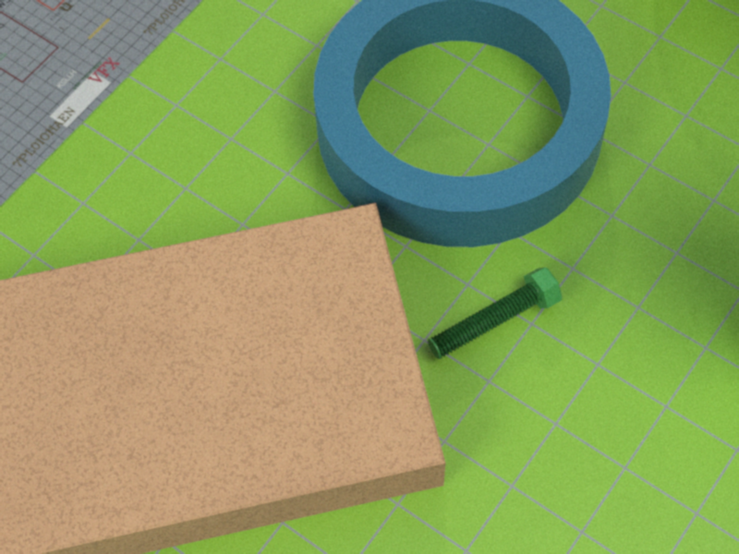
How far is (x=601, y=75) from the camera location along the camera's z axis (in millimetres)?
481

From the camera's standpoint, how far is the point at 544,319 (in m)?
0.46

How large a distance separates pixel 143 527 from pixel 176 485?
0.02 meters

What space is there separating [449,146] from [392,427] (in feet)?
0.40

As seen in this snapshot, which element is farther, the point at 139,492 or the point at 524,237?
the point at 524,237

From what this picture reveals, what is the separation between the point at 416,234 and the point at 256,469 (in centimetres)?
10.6

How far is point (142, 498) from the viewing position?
1.354ft

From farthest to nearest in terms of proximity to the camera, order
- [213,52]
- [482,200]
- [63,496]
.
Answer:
[213,52]
[482,200]
[63,496]

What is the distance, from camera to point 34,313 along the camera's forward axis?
0.44 m

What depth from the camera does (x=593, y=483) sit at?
435 millimetres

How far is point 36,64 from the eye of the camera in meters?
1.28

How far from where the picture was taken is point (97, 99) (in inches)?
49.55

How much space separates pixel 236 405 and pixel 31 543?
73mm

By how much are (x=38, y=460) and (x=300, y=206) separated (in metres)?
0.13

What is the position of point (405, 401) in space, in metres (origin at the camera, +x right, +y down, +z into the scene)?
(0.011, 0.039, 0.426)

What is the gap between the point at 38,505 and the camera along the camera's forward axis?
0.41 metres

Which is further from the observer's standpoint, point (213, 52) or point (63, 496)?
point (213, 52)

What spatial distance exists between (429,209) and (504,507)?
0.10m

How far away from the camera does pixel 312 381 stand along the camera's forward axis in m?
0.43

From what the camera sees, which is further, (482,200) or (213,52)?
(213,52)

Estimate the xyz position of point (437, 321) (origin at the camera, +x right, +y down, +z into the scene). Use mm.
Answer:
(23, 15, 463)

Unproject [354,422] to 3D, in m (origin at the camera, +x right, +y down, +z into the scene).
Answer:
(-0.005, 0.045, 0.423)

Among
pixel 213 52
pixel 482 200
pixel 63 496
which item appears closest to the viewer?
pixel 63 496
